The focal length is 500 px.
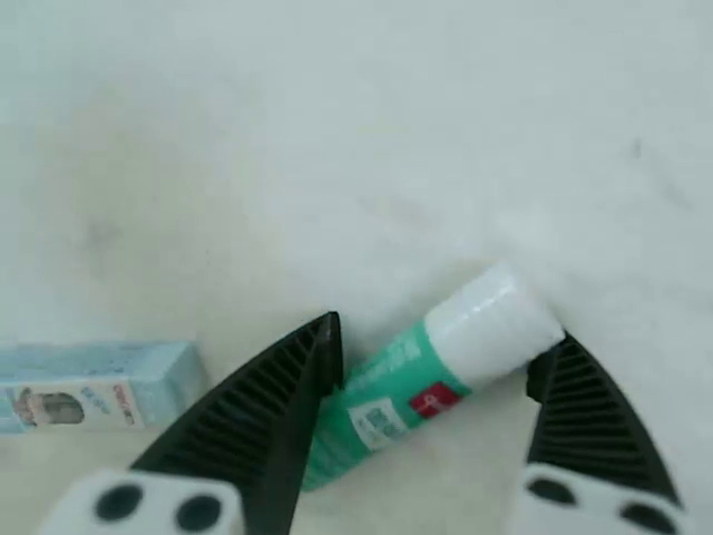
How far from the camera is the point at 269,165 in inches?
4.65

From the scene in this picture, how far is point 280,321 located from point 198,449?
4.6 centimetres

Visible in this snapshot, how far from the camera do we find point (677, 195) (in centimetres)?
11.1

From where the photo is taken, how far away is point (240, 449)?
0.092 m

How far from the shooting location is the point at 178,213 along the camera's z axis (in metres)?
0.125

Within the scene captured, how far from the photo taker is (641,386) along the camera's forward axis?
129 millimetres

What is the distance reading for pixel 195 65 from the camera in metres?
0.113

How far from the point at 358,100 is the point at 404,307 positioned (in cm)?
5.2

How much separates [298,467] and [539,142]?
8.8 centimetres

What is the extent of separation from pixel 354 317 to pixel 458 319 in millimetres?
30

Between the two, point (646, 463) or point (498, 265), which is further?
point (498, 265)

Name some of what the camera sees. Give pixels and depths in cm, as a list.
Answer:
- small blue box [96, 383]: 12.8 cm
- glue stick [429, 390]: 11.8 cm

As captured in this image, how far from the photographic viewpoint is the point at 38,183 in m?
0.126

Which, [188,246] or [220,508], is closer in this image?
[220,508]

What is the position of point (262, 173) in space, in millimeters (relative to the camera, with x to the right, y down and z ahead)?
(-24, -22, 119)

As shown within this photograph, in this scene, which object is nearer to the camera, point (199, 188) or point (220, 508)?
point (220, 508)

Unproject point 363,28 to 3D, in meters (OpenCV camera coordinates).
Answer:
(0.000, -0.050, 0.105)

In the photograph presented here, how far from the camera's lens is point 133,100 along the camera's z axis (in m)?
0.117
